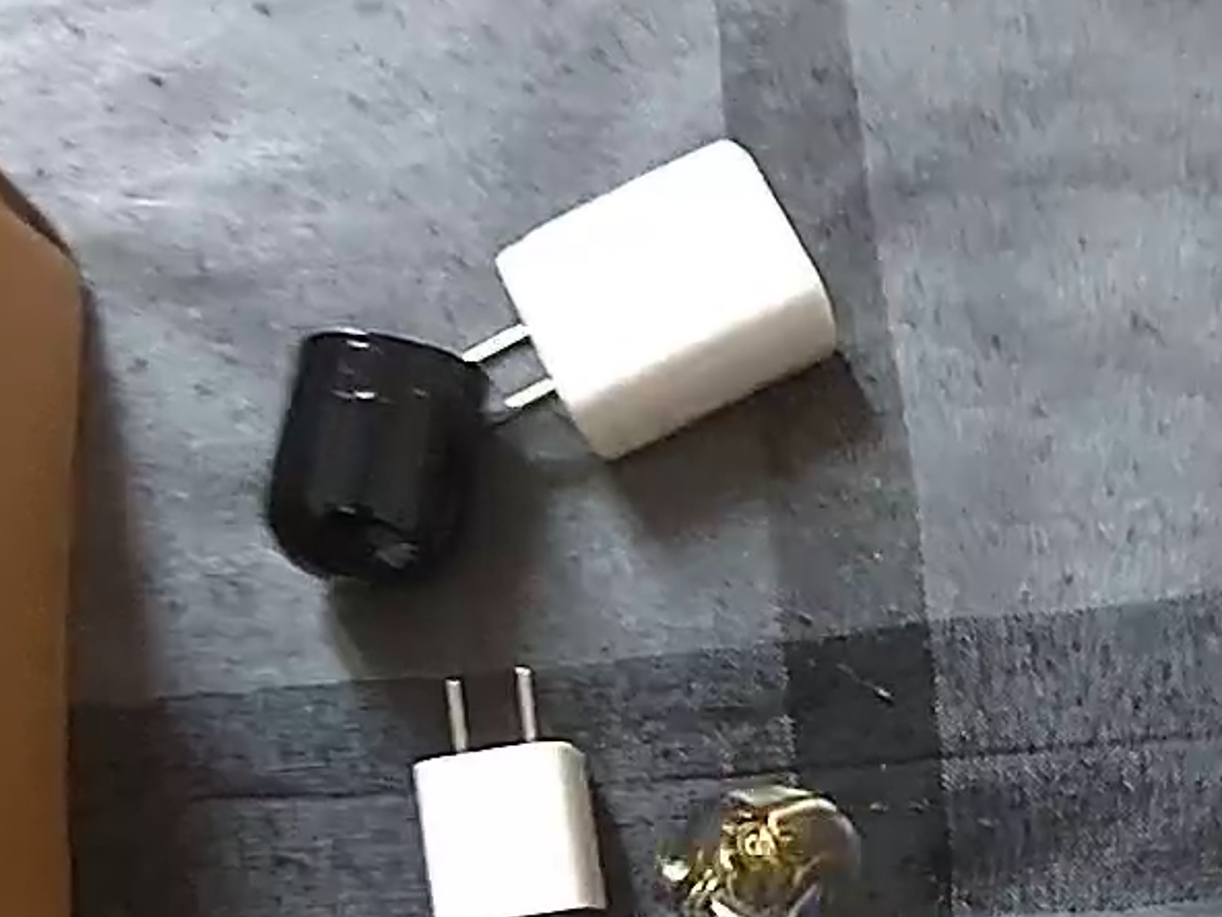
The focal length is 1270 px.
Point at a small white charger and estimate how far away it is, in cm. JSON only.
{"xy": [510, 833], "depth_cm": 21.1}
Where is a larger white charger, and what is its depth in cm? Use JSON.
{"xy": [676, 296], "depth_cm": 22.0}
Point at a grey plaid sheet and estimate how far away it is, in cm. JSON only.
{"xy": [1202, 213], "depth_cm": 23.4}
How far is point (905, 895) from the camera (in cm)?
22.2
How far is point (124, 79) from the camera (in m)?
0.255
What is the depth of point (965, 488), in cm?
23.1
